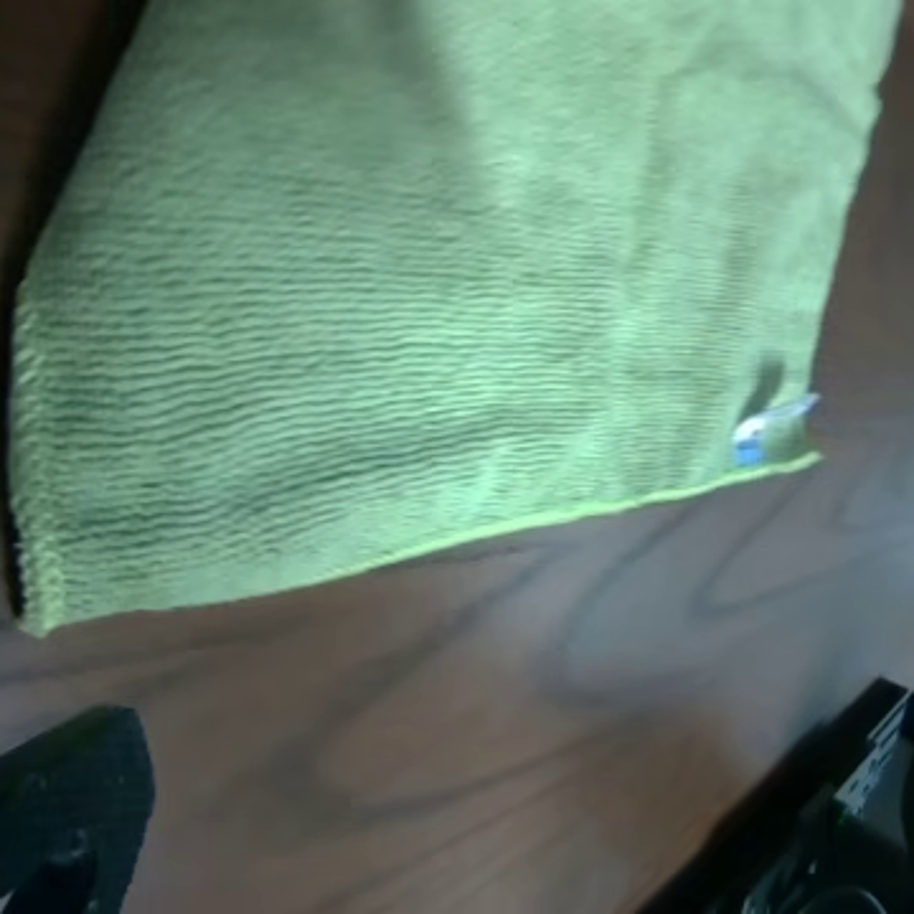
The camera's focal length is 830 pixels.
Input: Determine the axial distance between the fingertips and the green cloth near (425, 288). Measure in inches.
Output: 4.0 inches
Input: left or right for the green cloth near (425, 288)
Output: Left
